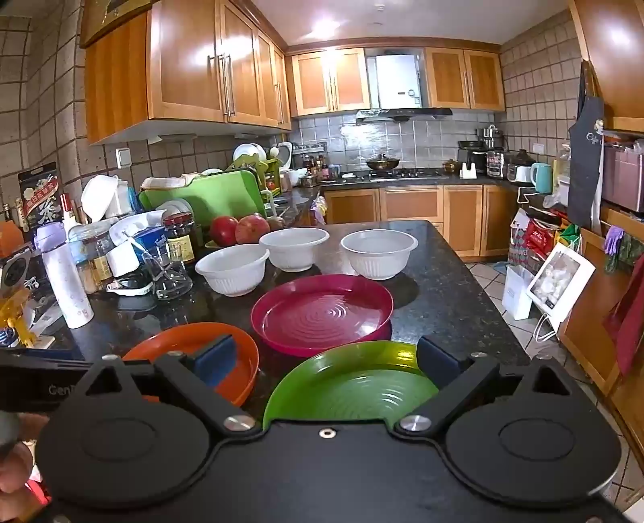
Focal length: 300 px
(1) What distance separates the magenta plate at [322, 314] from the camera (inches)? Round it. Digits only.
Solution: 16
(2) What's the range from the camera to the surface at [302, 69] (inches)? Round it. Digits only.
Solution: 96
(3) What's the camera's distance to the dark stone counter at [443, 298] (inches)? Round it. Digits only.
Solution: 16
(4) What depth does the camera see the surface at [180, 116] at (inches)? Round it. Digits only.
Solution: 35
(5) Tell me the distance from the viewpoint to the surface at [80, 262]. Use inches. Round it. Digits only.
Solution: 20
(6) Camera distance of the surface at [451, 109] (inches)? Round it. Digits only.
Solution: 102
